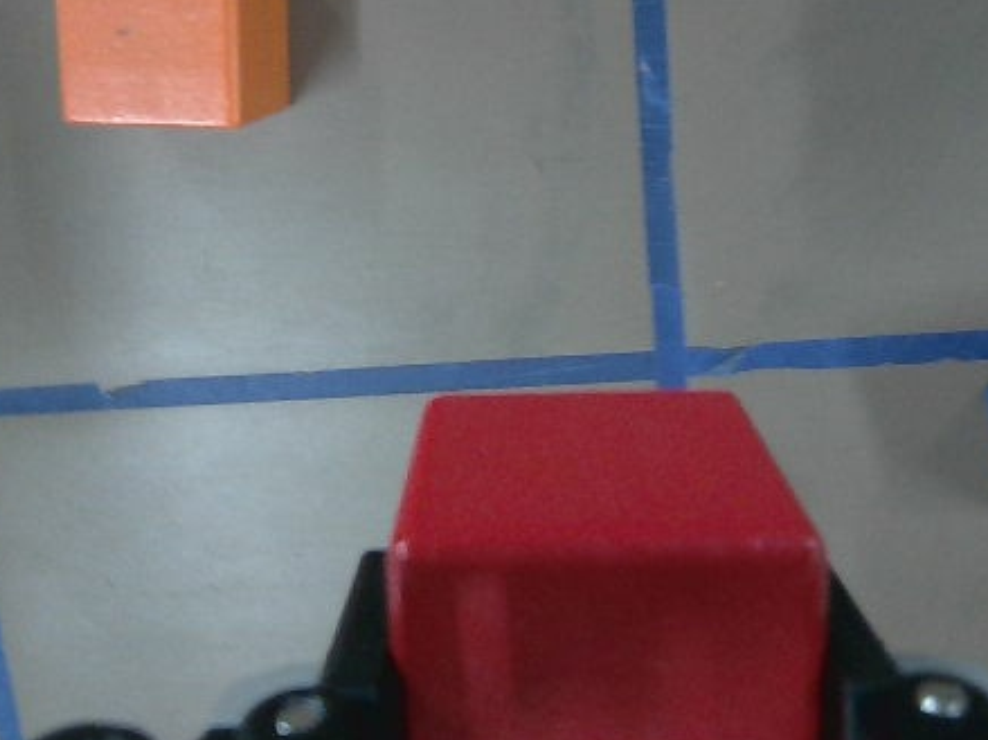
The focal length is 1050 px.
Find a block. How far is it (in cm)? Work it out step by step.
Location: (608, 563)
Endpoints: (388, 579), (827, 579)
Apparent size = 827 − 388 = 439 px
True size ≈ 5.0 cm
Distance = focal length × true size ÷ apparent size = 1050 × 5.0 ÷ 439 = 12.0 cm
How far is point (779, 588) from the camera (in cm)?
11.8
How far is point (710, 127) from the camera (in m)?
0.32
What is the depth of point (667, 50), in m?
0.32
